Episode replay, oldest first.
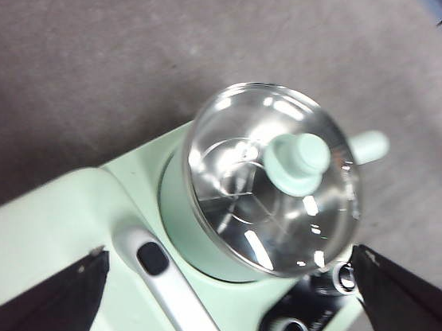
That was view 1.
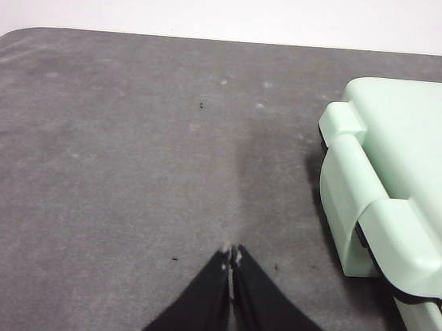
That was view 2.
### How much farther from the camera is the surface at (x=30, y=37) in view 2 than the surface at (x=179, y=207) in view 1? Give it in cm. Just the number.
35.5

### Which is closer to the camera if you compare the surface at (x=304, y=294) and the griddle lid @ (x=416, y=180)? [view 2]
griddle lid @ (x=416, y=180)

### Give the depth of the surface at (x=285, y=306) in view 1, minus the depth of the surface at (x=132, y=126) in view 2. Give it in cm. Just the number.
-6.7

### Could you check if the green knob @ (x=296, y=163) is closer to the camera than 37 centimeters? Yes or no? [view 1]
Yes.

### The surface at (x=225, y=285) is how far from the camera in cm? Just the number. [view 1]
32.4

